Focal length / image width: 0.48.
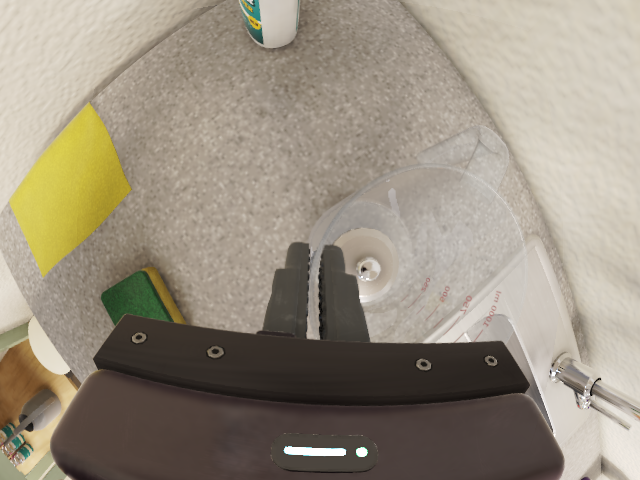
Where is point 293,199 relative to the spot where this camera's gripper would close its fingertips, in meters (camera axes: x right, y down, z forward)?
(-0.023, -0.051, 0.139)

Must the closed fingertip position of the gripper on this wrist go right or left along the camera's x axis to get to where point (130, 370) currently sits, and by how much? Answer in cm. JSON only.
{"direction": "left", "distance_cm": 4.0}

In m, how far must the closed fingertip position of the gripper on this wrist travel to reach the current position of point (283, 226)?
0.15

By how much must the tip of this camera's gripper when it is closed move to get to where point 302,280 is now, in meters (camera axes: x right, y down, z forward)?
(-0.004, 0.006, -0.038)

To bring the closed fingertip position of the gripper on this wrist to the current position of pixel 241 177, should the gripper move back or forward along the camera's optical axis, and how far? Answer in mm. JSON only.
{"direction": "forward", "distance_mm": 132}

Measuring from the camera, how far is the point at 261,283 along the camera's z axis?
305 millimetres

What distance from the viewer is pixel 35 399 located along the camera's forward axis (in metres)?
0.83

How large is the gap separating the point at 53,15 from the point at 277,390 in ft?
1.52

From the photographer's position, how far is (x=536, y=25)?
0.580ft

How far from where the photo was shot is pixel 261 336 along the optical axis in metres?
0.07

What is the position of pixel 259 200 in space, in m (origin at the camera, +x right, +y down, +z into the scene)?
(-0.060, -0.039, 0.299)

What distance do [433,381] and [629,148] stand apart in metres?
0.29

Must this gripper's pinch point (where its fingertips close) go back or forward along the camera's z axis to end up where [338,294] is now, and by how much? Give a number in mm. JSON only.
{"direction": "back", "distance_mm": 46}

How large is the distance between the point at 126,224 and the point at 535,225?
491 mm

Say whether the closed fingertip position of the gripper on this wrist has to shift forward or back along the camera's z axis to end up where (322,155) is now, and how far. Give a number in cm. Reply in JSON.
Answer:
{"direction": "forward", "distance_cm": 13.9}

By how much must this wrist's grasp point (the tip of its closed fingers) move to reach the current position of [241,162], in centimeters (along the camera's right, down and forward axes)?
(-7.5, -8.8, 13.1)

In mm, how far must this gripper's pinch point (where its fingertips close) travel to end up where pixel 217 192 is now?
174

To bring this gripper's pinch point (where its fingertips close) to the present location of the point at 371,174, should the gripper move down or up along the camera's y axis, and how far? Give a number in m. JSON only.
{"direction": "up", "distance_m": 0.078}

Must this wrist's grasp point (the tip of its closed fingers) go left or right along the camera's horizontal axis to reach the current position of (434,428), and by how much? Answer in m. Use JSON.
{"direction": "right", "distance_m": 0.026}

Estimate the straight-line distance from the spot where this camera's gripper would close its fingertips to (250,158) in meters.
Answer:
0.17
